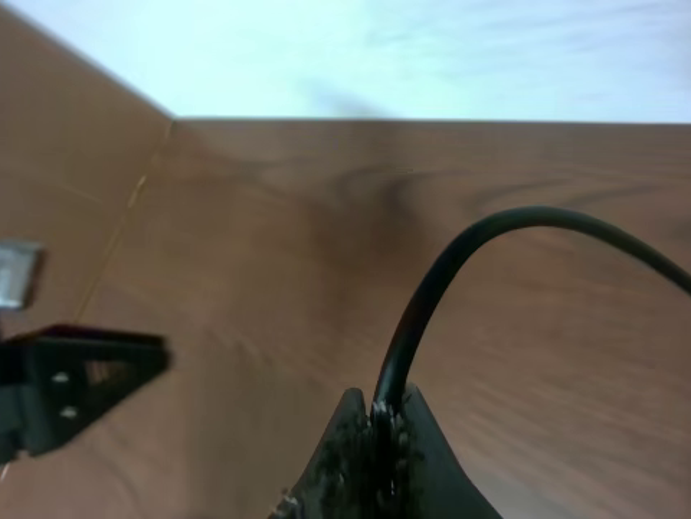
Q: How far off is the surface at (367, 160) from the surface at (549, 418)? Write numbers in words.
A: three hundred eighty millimetres
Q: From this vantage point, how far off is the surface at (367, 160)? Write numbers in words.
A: six hundred eighteen millimetres
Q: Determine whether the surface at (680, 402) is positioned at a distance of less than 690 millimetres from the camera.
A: yes
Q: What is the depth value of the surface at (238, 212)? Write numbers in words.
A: seven hundred forty-four millimetres
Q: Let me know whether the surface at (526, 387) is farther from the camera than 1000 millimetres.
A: no
